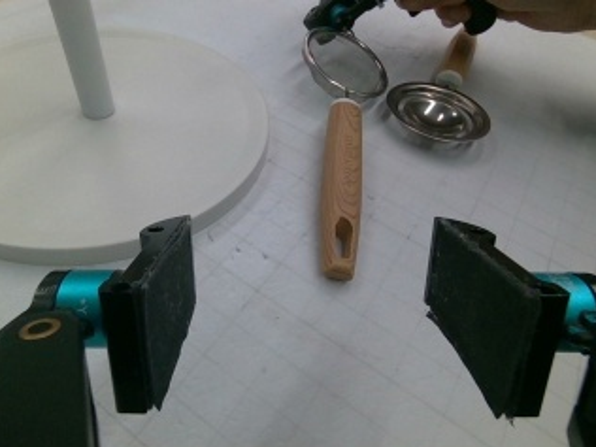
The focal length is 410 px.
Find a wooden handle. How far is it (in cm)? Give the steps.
Position in the image: (342, 176)
Edges: (321, 190), (361, 190)
Size in pixels = 361 − 321 = 40 px
Actual size ≈ 2.1 cm
Distance = focal length × actual size ÷ size in pixels = 410 × 2.1 ÷ 40 = 21.5 cm
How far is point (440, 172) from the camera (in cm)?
26.6
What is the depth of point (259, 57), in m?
0.33
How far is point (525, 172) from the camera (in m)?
0.28
